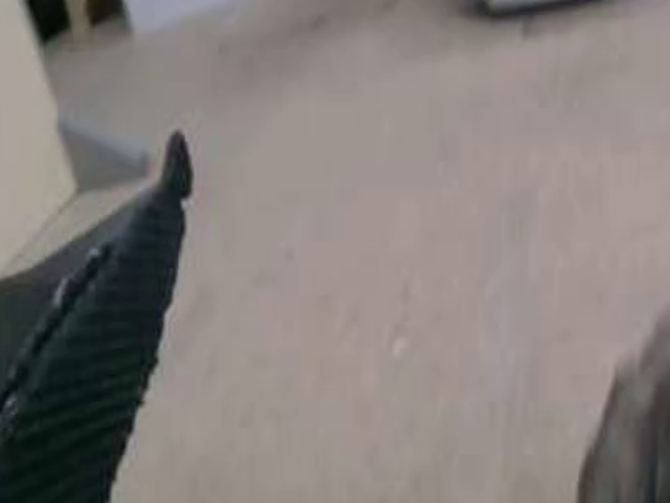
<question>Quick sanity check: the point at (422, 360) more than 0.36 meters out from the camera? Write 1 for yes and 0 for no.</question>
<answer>1</answer>
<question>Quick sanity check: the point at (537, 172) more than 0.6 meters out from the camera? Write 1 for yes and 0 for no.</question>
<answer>1</answer>
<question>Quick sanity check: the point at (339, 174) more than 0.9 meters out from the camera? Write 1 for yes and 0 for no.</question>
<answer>1</answer>
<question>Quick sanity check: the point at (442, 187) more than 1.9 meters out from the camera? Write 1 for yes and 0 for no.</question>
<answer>0</answer>
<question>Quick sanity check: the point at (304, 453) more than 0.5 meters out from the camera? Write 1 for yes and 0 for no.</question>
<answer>1</answer>
